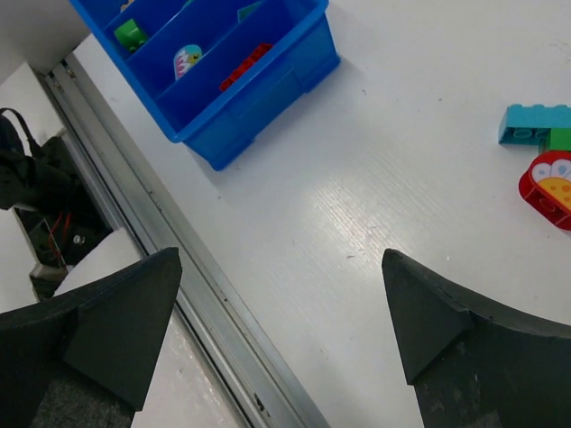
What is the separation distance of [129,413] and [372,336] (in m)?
0.237

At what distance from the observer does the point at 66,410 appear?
0.259 feet

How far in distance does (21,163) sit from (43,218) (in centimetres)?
12.4

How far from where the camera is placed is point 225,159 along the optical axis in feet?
1.297

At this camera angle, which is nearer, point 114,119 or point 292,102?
point 292,102

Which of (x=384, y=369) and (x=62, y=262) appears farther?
(x=62, y=262)

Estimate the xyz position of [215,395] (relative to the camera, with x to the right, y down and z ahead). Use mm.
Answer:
(-66, 170, 331)

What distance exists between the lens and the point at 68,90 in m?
0.575

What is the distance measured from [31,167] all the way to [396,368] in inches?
17.27

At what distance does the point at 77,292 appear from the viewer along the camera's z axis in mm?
98

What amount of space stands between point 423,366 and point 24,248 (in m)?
0.545

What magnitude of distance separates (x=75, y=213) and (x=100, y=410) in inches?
16.91

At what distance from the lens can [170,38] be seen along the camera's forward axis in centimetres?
43.2

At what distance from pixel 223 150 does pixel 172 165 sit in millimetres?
87

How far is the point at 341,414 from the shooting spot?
0.967 feet

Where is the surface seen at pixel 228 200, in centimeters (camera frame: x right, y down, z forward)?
(-6.3, -1.5, 39.3)

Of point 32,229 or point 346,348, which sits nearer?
point 346,348

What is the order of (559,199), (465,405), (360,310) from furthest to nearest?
(360,310)
(559,199)
(465,405)

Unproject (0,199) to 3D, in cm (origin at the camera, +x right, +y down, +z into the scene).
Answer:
(-30.6, -1.6, 38.3)

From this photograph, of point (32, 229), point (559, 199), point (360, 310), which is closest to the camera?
point (559, 199)

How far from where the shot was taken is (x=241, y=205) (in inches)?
15.18

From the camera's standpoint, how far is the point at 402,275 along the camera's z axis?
4.79 inches

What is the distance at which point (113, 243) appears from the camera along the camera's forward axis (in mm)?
422
